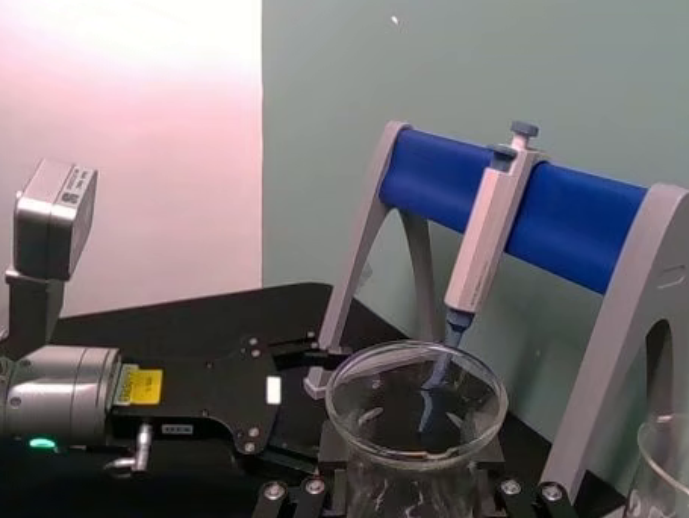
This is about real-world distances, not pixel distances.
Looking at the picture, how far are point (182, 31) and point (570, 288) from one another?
2.444 ft

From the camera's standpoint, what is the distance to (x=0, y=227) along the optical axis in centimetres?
95.6

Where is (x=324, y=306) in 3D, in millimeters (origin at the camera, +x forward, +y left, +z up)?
(814, 26, -65)

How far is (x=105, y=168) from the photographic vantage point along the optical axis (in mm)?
986

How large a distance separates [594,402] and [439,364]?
8.94 inches

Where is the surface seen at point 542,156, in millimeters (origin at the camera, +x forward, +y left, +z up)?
(409, -139, 72)

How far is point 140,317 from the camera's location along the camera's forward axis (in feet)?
2.463

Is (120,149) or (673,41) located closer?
(673,41)

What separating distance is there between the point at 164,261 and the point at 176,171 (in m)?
0.163

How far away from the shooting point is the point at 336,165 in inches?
33.47

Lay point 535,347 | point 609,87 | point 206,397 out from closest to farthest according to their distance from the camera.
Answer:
point 206,397, point 609,87, point 535,347

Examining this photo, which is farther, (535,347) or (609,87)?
(535,347)

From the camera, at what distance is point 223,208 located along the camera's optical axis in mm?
1089

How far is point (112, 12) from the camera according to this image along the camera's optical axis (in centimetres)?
91.1

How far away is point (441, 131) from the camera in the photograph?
25.19 inches

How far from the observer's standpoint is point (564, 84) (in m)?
0.490

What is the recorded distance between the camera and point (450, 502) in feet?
0.461

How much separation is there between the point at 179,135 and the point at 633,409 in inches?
32.05

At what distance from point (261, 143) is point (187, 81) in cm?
16.3

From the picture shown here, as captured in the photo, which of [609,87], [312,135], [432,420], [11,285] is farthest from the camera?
[312,135]

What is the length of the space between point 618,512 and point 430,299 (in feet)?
0.902

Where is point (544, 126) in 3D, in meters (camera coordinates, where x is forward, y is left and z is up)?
(0.514, -0.176, 0.117)

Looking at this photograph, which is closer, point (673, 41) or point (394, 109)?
point (673, 41)
